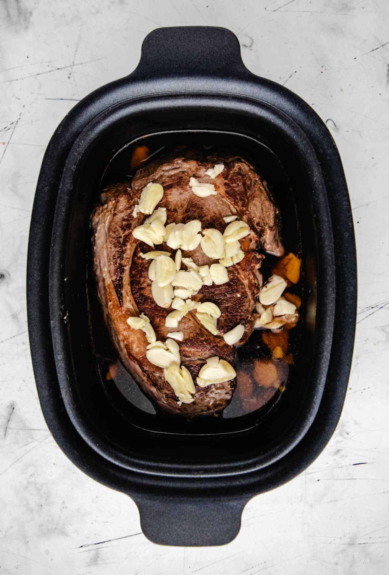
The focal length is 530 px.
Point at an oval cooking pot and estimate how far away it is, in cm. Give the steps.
Pixel: (59, 288)
Endpoints: (188, 542), (192, 27)
Apparent size = sqrt((192 - 188)^2 + (542 - 27)^2) = 515 px
Real size ≈ 39.4 cm
Distance from the camera = focal length * real size / apparent size = 530 * 39.4 / 515 = 40.5 cm
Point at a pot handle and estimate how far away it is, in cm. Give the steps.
Pixel: (190, 53)
Endpoints: (141, 54), (239, 52)
Apparent size = sqrt((239 - 141)^2 + (54 - 52)^2) = 98 px
Real size ≈ 7.3 cm
Distance from the camera = focal length * real size / apparent size = 530 * 7.3 / 98 = 39.5 cm
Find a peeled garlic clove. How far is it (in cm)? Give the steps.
Pixel: (180, 381)
Endpoints: (171, 363), (191, 402)
Apparent size = sqrt((191 - 171)^2 + (402 - 363)^2) = 44 px
Real size ≈ 3.5 cm
Distance from the camera = focal length * real size / apparent size = 530 * 3.5 / 44 = 42.2 cm
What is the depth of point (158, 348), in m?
0.427
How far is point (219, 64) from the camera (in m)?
0.399
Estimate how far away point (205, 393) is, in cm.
43.5
